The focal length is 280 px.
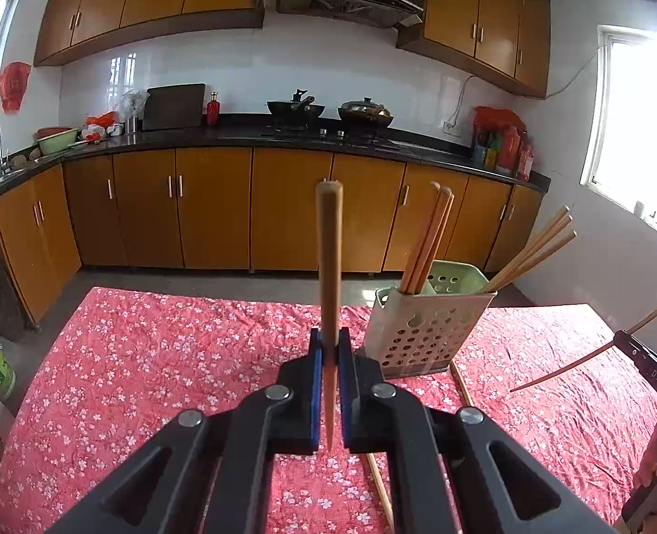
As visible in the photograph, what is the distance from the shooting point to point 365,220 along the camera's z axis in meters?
1.470

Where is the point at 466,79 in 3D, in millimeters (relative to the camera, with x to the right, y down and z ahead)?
(1024, -1400, 1584)

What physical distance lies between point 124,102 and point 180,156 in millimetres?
816

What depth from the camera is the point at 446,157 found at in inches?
62.25

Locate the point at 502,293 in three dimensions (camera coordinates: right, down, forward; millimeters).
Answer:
(1241, 188, 1748)

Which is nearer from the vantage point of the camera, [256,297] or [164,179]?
[164,179]

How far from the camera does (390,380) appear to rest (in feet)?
1.104

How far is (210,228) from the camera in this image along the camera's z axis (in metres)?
1.343

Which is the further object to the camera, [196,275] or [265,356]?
[196,275]

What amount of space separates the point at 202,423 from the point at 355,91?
1930 millimetres

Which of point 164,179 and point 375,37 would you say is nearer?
point 164,179

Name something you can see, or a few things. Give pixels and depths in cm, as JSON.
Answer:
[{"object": "red flowered tablecloth", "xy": [146, 373], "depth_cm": 27.8}, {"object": "pale perforated utensil holder", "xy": [427, 330], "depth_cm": 29.7}, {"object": "wooden chopstick", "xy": [329, 262], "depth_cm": 9.0}]

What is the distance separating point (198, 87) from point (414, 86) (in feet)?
4.637

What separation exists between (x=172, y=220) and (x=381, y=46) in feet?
5.492

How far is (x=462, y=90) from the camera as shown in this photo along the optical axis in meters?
1.633

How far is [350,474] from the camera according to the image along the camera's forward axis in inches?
8.80

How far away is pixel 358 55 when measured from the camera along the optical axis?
144.5 centimetres

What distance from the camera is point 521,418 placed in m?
0.279
